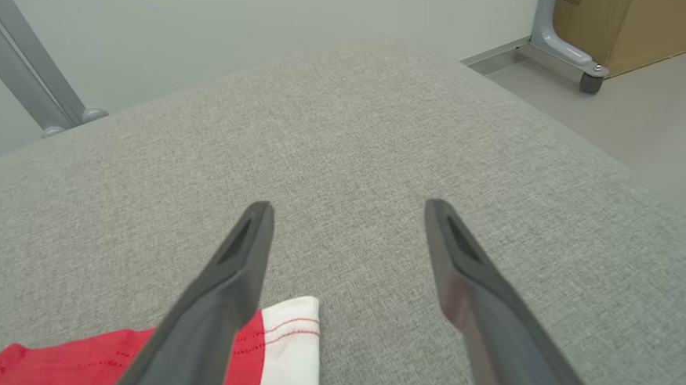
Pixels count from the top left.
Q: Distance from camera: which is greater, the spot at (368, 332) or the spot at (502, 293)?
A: The spot at (368, 332).
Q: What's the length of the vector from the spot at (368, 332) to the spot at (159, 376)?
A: About 4.7 inches.
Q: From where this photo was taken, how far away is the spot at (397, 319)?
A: About 6.8 inches.
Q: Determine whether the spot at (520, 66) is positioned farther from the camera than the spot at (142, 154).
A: Yes.
